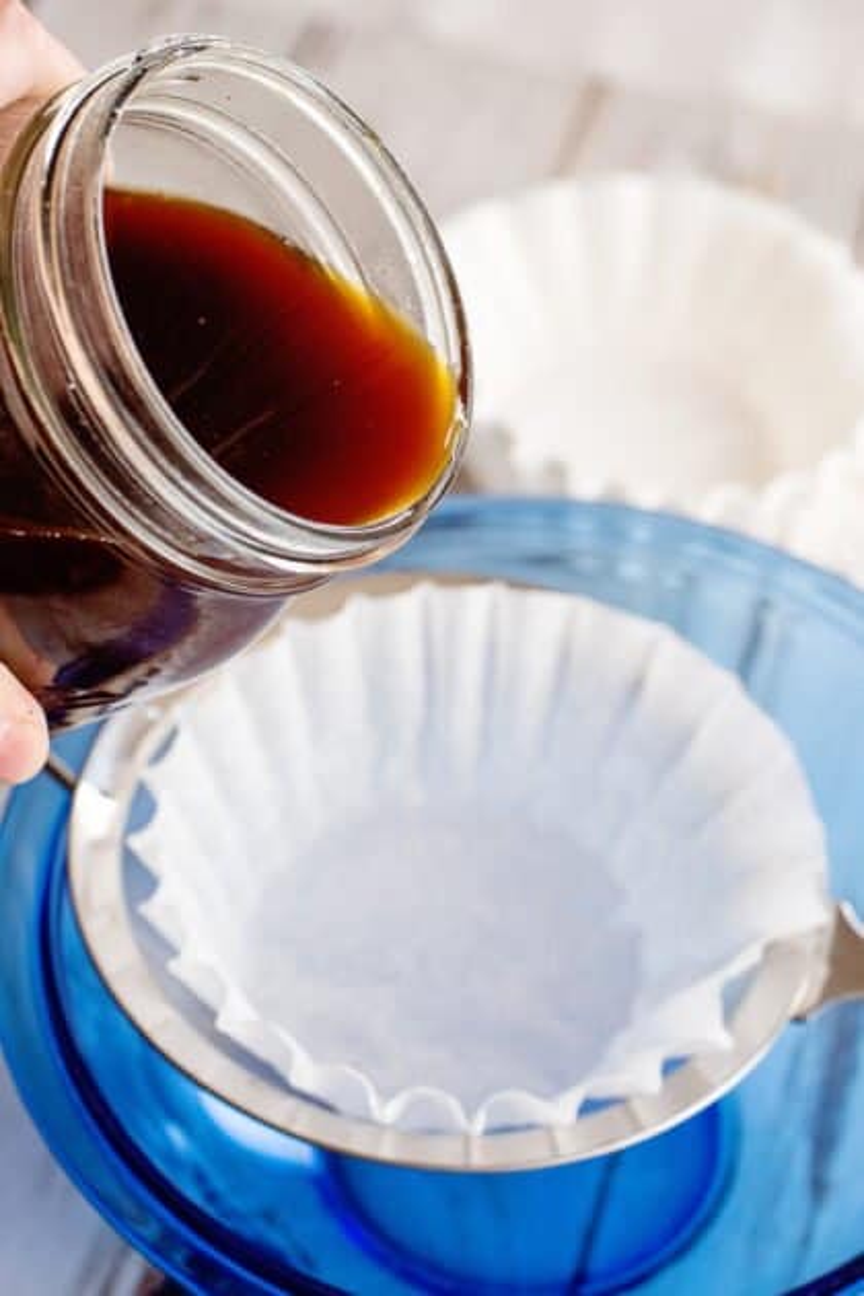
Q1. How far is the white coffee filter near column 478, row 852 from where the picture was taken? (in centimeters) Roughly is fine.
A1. 63 centimeters

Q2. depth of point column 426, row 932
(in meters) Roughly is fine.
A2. 0.62 meters

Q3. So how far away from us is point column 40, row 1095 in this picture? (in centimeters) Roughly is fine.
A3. 57 centimeters

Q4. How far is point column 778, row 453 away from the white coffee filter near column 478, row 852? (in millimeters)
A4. 185 millimeters

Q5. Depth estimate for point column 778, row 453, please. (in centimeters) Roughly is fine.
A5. 77 centimeters

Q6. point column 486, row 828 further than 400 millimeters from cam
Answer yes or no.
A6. yes

